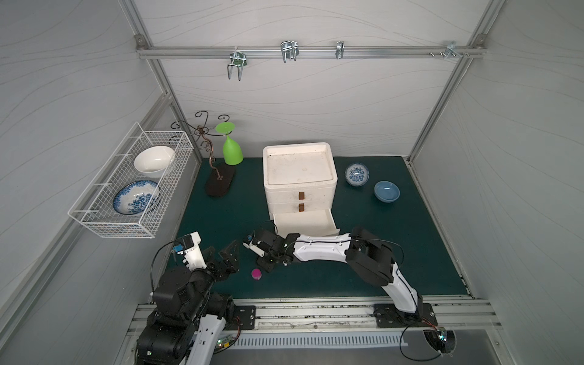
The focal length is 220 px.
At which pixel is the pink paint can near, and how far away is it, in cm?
(256, 273), 81.9 cm
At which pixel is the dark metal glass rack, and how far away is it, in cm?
(216, 185), 110.1 cm
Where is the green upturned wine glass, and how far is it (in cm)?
(232, 154), 94.5 cm
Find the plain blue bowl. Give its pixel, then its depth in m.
(387, 191), 1.076 m
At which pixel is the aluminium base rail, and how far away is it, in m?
(322, 315), 0.763 m
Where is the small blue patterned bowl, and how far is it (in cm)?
(357, 174), 114.0 cm
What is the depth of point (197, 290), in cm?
47.9
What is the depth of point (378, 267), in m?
0.52
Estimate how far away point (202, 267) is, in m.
0.53
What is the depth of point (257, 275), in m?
0.81
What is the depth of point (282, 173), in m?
0.85
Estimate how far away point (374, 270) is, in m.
0.51
